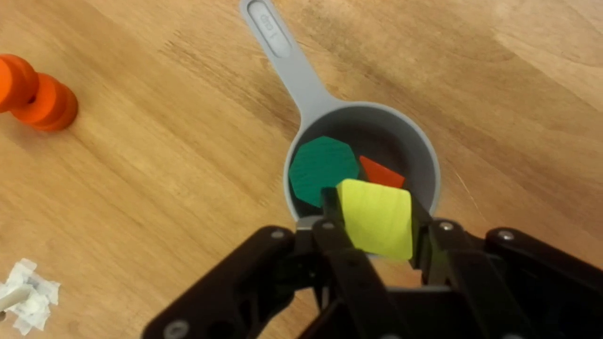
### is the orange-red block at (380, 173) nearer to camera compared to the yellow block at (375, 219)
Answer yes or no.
no

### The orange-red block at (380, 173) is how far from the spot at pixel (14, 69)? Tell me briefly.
Approximately 24.2 centimeters.

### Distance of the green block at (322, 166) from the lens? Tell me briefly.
The green block at (322, 166) sits about 19.1 centimeters away.

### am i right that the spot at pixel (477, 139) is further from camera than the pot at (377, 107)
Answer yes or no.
yes

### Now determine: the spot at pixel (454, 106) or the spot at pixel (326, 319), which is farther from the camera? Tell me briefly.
The spot at pixel (454, 106) is farther.

